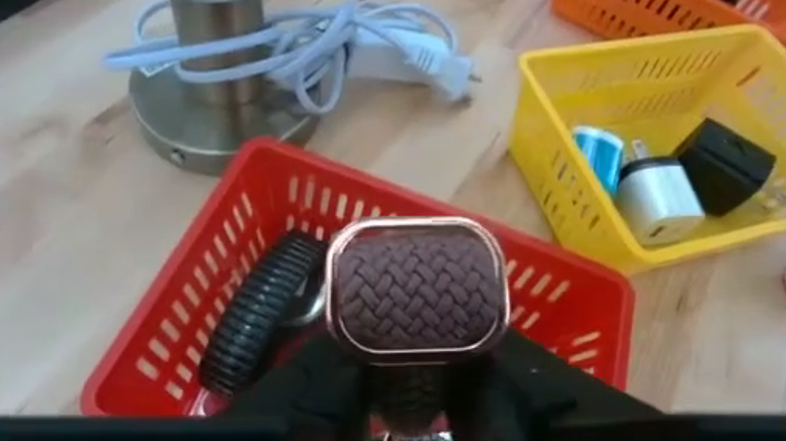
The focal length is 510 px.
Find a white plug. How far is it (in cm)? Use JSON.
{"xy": [660, 197], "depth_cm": 23.6}
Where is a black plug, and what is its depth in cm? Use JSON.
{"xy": [727, 160], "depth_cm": 24.7}
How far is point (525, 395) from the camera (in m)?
0.062
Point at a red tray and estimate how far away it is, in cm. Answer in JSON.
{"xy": [171, 350], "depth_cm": 17.3}
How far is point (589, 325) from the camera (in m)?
0.186
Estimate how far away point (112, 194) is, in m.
0.240
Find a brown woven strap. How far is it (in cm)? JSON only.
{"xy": [415, 288], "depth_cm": 7.0}
